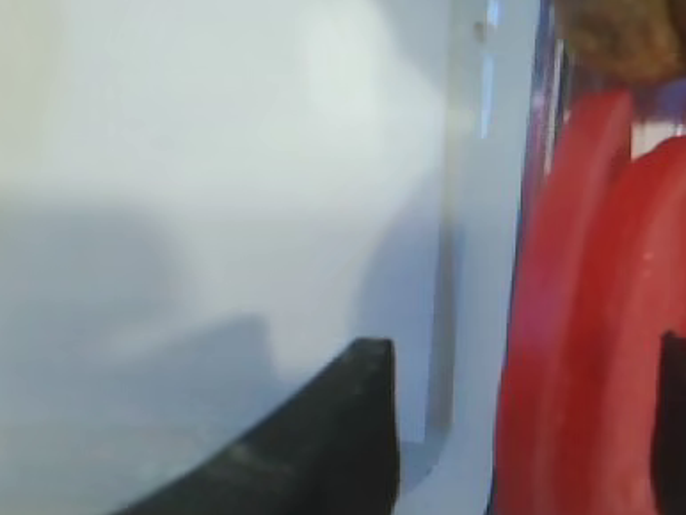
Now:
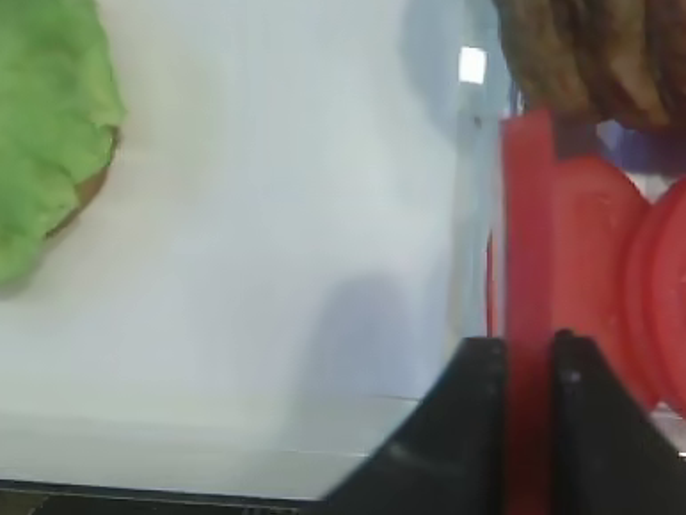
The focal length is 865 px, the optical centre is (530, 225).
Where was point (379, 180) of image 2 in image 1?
[325, 142]
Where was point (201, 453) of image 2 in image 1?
out of view
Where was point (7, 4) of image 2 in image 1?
out of view
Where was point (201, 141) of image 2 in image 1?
[32, 81]
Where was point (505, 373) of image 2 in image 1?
on the gripper
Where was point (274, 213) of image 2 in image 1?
[162, 195]
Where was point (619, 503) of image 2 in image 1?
on the gripper
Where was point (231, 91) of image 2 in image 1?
out of view
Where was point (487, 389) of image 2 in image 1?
on the gripper
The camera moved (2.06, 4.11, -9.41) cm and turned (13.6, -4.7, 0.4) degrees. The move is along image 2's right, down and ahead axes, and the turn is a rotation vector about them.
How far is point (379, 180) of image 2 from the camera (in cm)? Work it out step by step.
In image 1: (325, 142)
Lens distortion: small
Corrected for the turn = (325, 142) rotated by (-13.6, 4.7, -0.4) degrees = (398, 349)
Shift in y = 349 − 180 = 169 px
Pixels from centre = 349 − 225 = 124 px
Depth = (focal length × move down − pixels from centre × move ahead) / shift = (865 × 4.11 − 124 × (-9.41)) / 169 = (3555.15 − (-1166.84)) / 169 = 4721.99 / 169 = 27.9 cm
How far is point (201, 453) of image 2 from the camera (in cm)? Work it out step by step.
In image 1: out of view, so can't triangulate
Depth ≈ 26.9 cm
